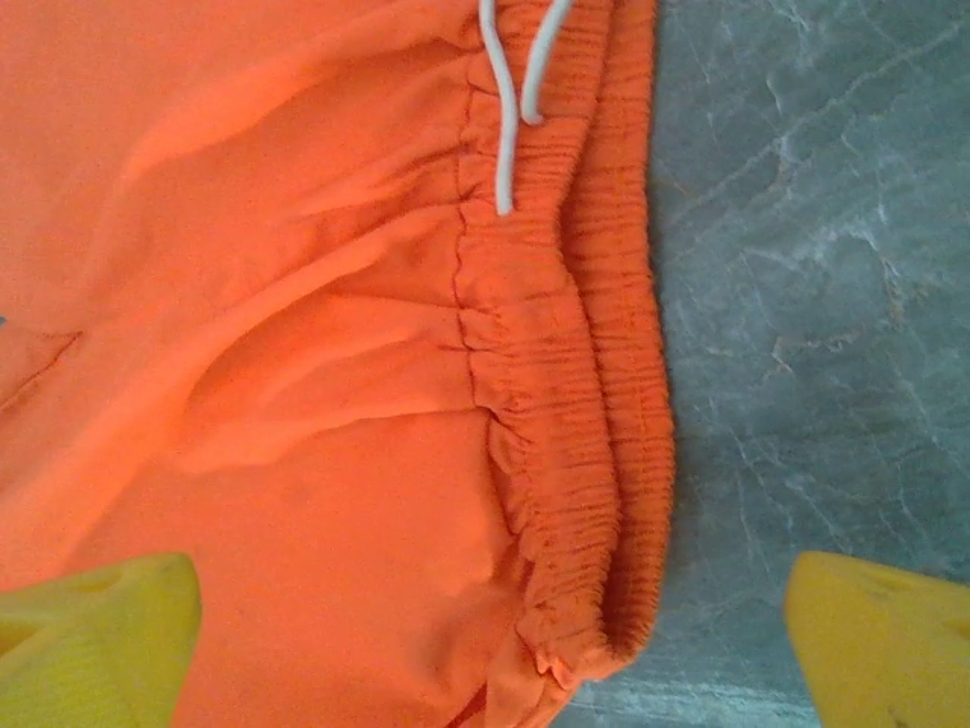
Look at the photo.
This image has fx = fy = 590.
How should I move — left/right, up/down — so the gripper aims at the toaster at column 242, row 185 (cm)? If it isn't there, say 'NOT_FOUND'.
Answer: NOT_FOUND
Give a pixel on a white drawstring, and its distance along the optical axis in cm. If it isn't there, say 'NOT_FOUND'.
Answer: column 506, row 105, 18.3 cm
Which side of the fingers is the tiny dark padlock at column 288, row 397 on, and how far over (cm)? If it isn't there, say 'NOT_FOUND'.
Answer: NOT_FOUND
